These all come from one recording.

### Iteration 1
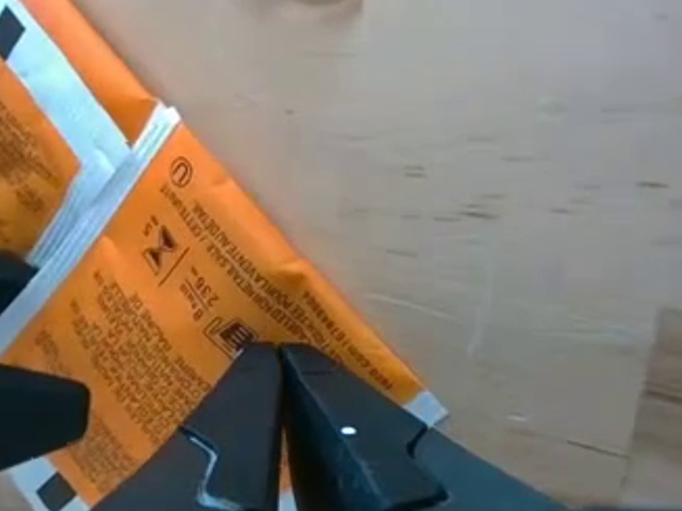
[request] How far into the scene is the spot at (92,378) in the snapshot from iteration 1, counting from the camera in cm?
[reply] 12 cm
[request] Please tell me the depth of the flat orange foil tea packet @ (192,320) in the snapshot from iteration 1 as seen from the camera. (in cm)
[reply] 11 cm

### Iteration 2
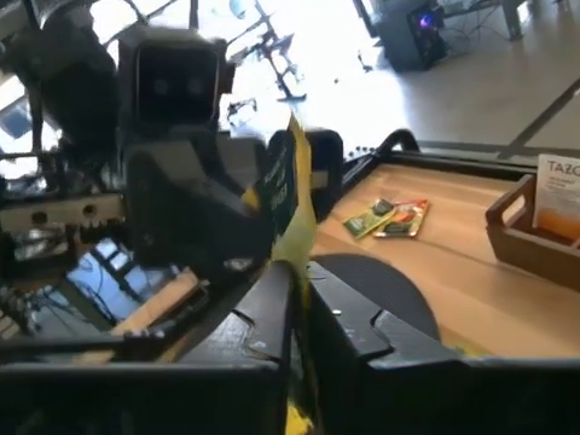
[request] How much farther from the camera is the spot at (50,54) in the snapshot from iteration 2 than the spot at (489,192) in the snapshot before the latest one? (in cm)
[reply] 12 cm
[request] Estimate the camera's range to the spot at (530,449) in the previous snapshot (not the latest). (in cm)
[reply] 9 cm
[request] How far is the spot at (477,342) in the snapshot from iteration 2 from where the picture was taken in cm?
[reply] 38 cm
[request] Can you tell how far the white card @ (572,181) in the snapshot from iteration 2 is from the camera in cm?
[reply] 40 cm
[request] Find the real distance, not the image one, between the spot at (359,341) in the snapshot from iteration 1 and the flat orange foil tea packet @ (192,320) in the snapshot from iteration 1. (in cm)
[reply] 3 cm
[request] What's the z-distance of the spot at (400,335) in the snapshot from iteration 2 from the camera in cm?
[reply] 7 cm
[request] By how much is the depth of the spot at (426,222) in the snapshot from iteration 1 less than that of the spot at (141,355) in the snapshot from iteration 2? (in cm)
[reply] 51 cm
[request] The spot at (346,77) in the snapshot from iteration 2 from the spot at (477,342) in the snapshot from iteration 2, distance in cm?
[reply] 449 cm
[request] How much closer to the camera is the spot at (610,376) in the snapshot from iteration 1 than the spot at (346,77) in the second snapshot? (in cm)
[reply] 442 cm
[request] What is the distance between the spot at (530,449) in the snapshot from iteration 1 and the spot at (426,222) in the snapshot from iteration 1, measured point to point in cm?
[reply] 3 cm
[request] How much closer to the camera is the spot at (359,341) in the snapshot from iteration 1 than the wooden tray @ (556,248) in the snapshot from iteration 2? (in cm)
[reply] 27 cm
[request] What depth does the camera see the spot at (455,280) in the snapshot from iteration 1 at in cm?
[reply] 9 cm
